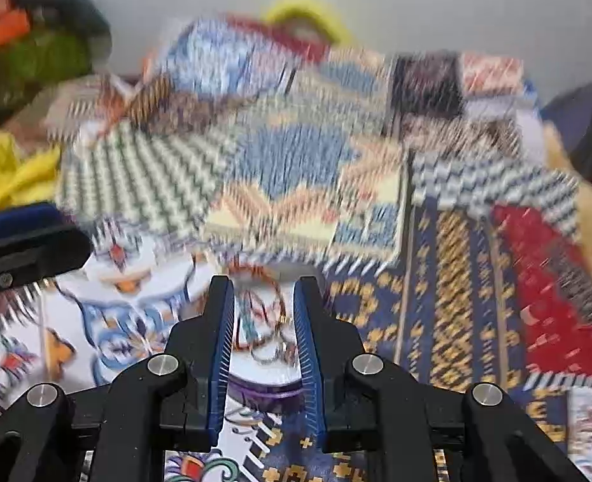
Operator: If I'm looking through this camera, how far away is the spot at pixel x=216, y=377? A rough figure will do.
Robot: From where the picture was taken, the spot at pixel x=216, y=377 is about 3 inches away.
Operator: I need the actual distance from the spot at pixel x=216, y=377 to the spot at pixel x=493, y=168, not the on-screen one. A rough figure will do.
Robot: The distance separating the spot at pixel x=216, y=377 and the spot at pixel x=493, y=168 is roughly 16 inches.
Operator: Now find how far the spot at pixel x=526, y=370 is from the spot at pixel x=19, y=101. A rough figure will do.
Robot: The actual distance between the spot at pixel x=19, y=101 and the spot at pixel x=526, y=370 is close to 71 inches.
Operator: Give me the depth of the spot at pixel x=188, y=437. A rough figure will do.
Robot: The camera is separated from the spot at pixel x=188, y=437 by 3 inches.
Operator: What's the depth of the spot at pixel x=23, y=427 in this frame? A rough figure will do.
Robot: Looking through the camera, the spot at pixel x=23, y=427 is about 2 inches away.
Operator: i need the depth for the spot at pixel x=564, y=113
A rough figure will do.
Robot: The spot at pixel x=564, y=113 sits 43 inches from the camera.
